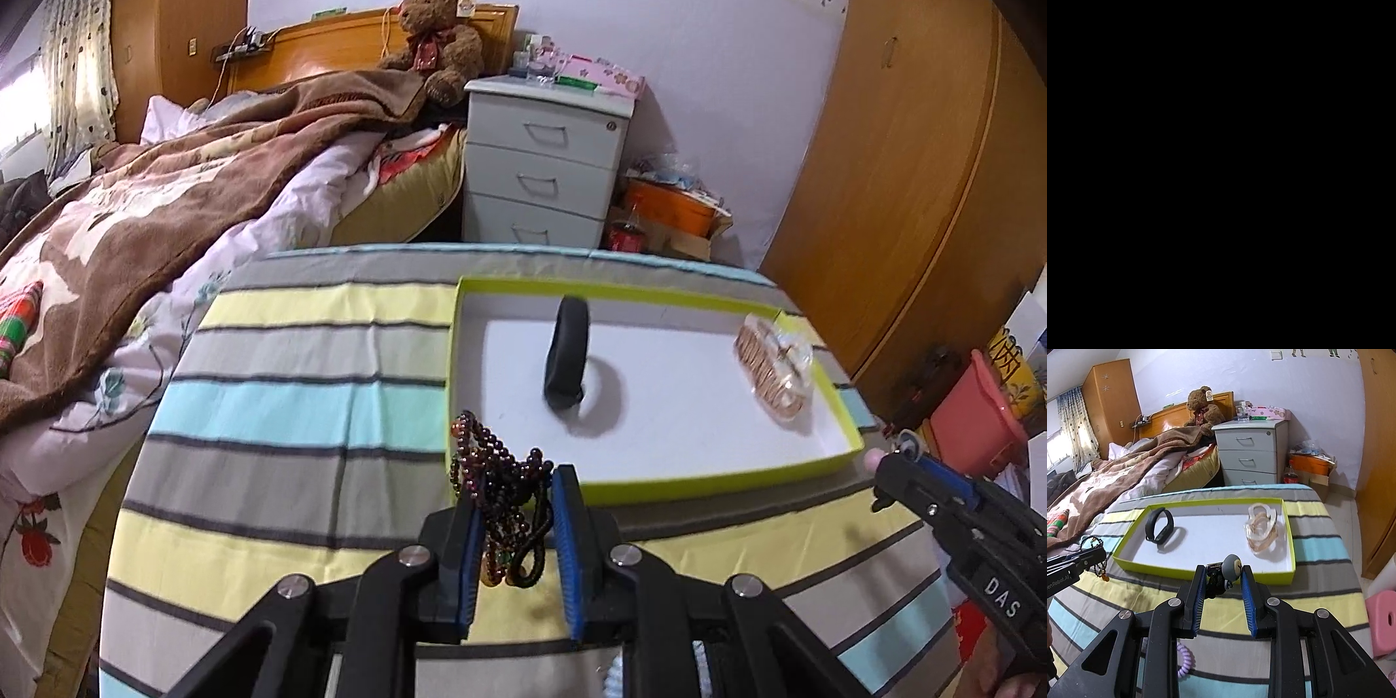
How far off is the grey-ball charm at column 1232, row 563 from whoever took this picture?
(1) 21.8 centimetres
(2) 11.2 centimetres
Answer:
2
In three-dimensional space, how far apart are pixel column 1221, row 645 and the grey-ball charm at column 1232, row 563?
(1) 23.0 centimetres
(2) 47.6 centimetres
(3) 11.1 centimetres
Answer:
3
For my depth test, please say which of pixel column 1307, row 504 and pixel column 1149, row 499 is the farther object.
(1) pixel column 1149, row 499
(2) pixel column 1307, row 504
Answer:
1
How far is pixel column 1298, row 600 from pixel column 1149, row 499?
(1) 42.5 centimetres
(2) 20.2 centimetres
Answer:
1
Which is at a greater distance from the camera, pixel column 1298, row 600 or pixel column 1107, row 526?
(1) pixel column 1107, row 526
(2) pixel column 1298, row 600
Answer:
1
how about pixel column 1098, row 585, is it farther than 10 centimetres from the camera
(1) No
(2) Yes
Answer:
2
Of the two, pixel column 1317, row 547 and pixel column 1221, row 645, which one is farther back?
(1) pixel column 1317, row 547
(2) pixel column 1221, row 645
Answer:
1
